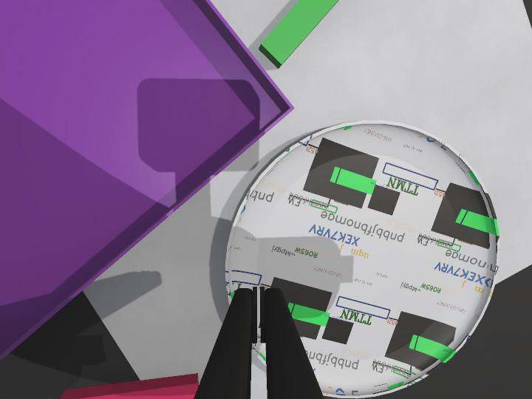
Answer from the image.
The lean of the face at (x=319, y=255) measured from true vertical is 90°.
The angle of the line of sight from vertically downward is 11°.
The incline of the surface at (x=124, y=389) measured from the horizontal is 88°.
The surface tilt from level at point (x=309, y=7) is 0°.
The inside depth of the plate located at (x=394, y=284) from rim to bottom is 1 cm.
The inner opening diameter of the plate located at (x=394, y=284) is 16 cm.
